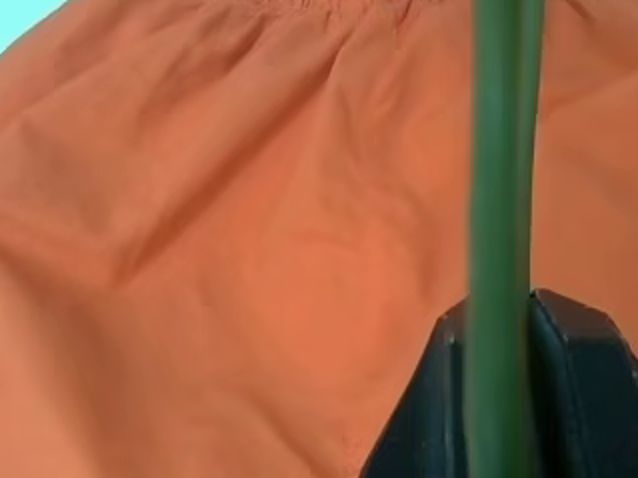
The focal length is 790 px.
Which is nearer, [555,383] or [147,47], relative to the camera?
[555,383]

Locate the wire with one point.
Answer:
(503, 95)

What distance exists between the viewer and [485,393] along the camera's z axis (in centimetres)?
7.1

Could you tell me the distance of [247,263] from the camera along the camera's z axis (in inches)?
10.19

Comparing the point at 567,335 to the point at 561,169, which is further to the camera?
the point at 561,169

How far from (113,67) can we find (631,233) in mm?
178

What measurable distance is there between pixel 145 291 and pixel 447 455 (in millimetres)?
211

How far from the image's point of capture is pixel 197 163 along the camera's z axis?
0.874 ft

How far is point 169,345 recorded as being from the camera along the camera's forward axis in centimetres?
25.6

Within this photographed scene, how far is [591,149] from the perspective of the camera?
0.20m

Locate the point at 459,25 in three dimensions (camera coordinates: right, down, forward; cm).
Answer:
(4.4, -6.8, 25.1)

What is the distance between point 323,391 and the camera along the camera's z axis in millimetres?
232

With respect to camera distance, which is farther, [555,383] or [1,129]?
[1,129]

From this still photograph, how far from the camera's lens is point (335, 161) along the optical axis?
250 mm

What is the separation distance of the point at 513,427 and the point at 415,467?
10mm

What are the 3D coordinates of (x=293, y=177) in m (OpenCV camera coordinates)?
(-0.008, -0.020, 0.257)

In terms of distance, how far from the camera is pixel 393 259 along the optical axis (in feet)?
0.77

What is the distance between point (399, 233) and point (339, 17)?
8.5 cm
